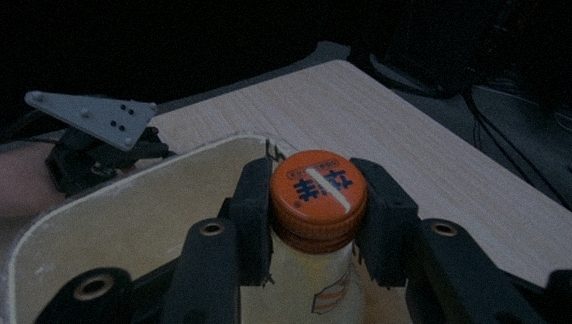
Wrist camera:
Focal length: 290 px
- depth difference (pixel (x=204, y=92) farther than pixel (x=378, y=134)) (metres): 0.909
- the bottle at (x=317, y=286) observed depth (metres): 0.087
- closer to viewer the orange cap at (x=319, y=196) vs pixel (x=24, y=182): orange cap at (x=319, y=196)
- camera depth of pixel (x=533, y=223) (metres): 0.345
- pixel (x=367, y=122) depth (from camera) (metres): 0.455
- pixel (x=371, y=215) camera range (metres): 0.080
